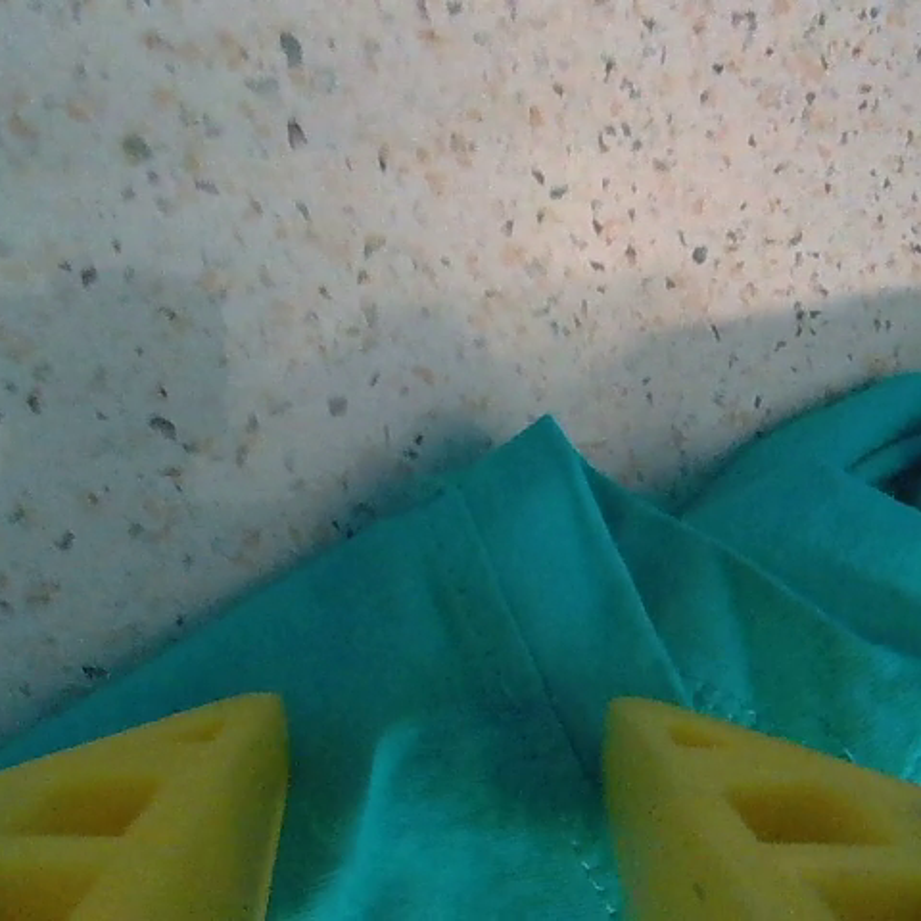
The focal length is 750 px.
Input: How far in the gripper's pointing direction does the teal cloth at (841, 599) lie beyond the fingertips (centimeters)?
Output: 1.8 cm.
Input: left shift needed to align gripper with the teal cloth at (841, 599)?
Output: No.
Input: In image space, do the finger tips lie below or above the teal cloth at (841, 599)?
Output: Below.
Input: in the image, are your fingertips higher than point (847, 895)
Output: Yes.
